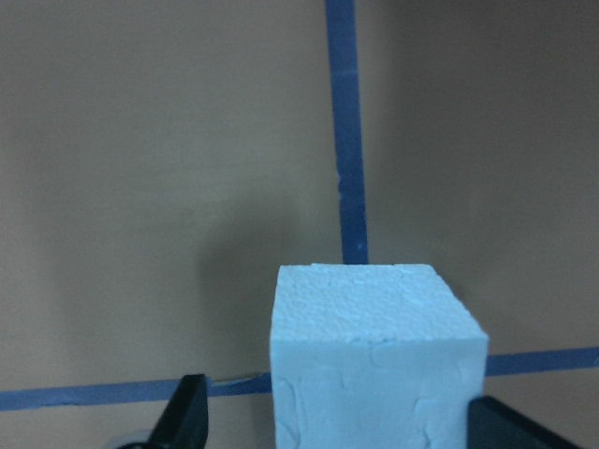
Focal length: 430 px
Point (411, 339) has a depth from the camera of 11.5 centimetres.
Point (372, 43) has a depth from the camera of 15.0 centimetres.
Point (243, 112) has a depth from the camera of 15.6 centimetres.
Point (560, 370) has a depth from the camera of 18.4 centimetres.
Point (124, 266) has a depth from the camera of 17.2 centimetres.
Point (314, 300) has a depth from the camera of 13.7 centimetres.
